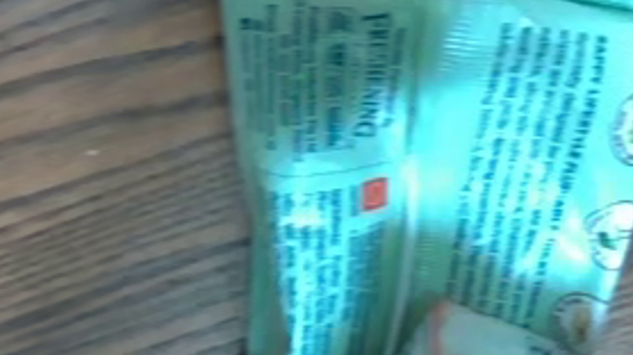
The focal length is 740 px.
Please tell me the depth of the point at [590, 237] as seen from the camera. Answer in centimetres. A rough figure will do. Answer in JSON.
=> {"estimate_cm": 12}
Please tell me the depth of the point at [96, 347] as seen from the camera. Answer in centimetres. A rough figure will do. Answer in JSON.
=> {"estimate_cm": 15}
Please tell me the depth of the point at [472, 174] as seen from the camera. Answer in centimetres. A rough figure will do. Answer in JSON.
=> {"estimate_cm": 12}
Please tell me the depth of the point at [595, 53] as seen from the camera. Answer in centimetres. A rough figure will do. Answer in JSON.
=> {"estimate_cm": 11}
